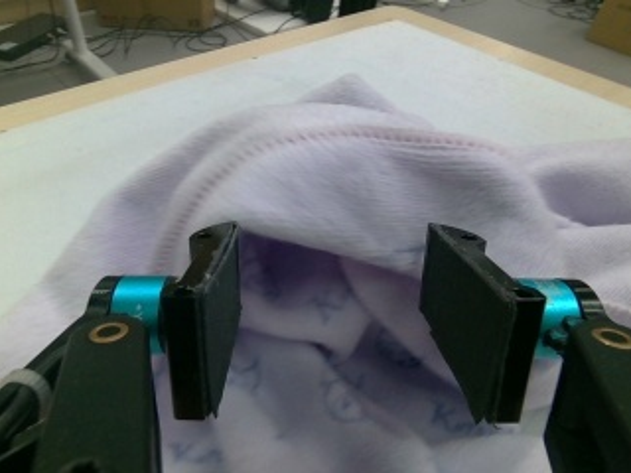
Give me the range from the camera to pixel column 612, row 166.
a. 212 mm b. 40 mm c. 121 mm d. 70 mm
a
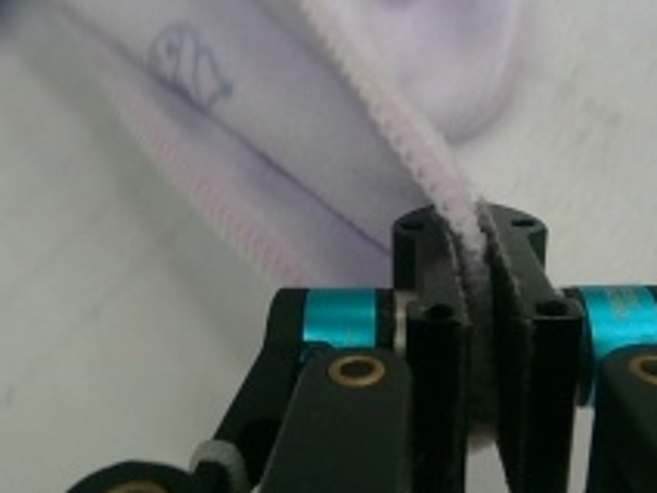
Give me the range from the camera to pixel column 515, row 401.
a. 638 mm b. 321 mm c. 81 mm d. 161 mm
c
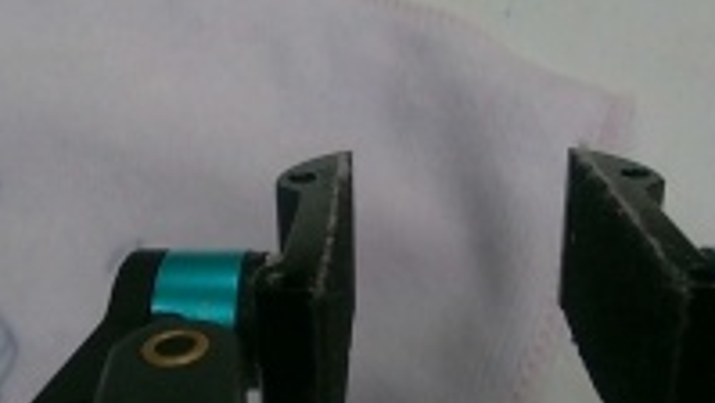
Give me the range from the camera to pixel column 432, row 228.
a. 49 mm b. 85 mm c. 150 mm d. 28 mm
c
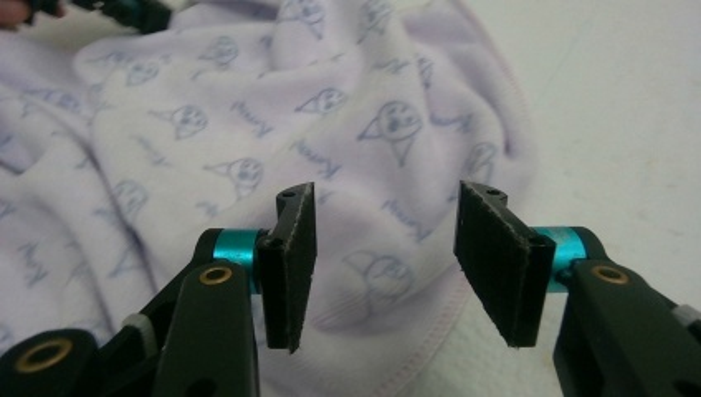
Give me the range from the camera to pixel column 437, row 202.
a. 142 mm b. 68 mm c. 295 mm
a
